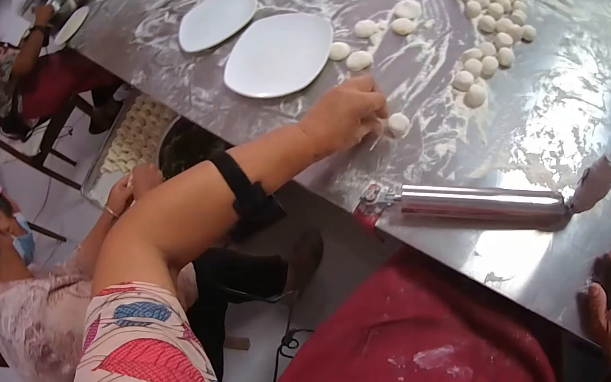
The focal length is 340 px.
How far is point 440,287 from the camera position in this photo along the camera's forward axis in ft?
1.339

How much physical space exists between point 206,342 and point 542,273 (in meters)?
0.675

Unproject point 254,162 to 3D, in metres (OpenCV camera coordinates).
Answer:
(-0.052, -0.029, 0.340)

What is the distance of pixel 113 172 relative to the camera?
3.220ft

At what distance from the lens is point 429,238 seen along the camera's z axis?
0.387 metres

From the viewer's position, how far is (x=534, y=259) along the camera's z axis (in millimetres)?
342

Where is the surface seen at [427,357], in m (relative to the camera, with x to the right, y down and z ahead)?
(0.134, 0.189, 0.335)

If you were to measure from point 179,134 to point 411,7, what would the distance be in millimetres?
676

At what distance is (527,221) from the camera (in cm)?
34.3

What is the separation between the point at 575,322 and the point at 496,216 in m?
0.176

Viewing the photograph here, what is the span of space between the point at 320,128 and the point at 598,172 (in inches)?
12.12

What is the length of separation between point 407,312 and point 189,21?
26.56 inches

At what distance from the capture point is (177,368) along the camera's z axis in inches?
7.39

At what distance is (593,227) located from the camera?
322 millimetres

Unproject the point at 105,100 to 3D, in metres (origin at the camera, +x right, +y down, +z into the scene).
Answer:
(-0.927, -0.405, 1.341)

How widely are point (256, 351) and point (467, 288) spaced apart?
30.89 inches

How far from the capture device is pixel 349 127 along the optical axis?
0.380 meters

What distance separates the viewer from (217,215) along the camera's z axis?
31.7 centimetres
